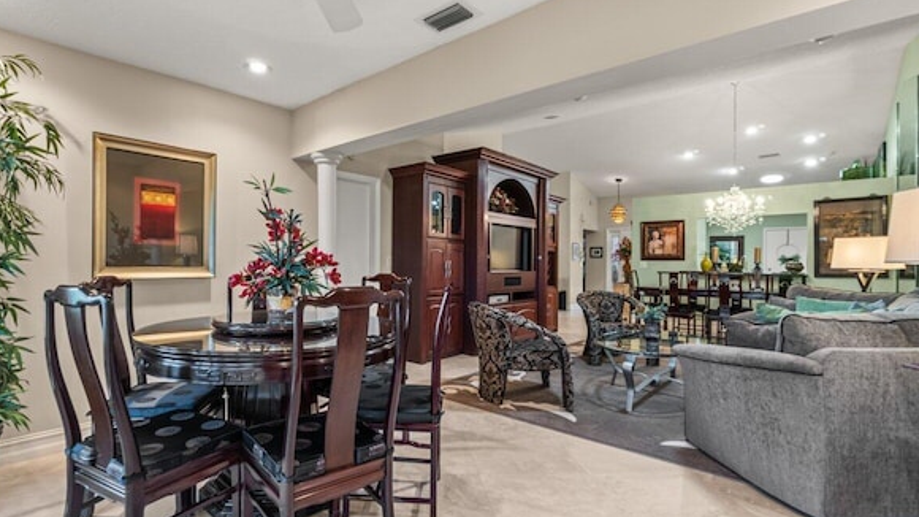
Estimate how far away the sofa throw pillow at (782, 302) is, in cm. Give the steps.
Opposite edges: (767, 299), (795, 307)
Actual size ~ 30.3 cm
Apparent size = sqrt((795 - 767)**2 + (307 - 299)**2) = 29 px
Focal length ~ 460 px
Distance = focal length * actual size / apparent size = 460 * 30.3 / 29 = 480.6 cm
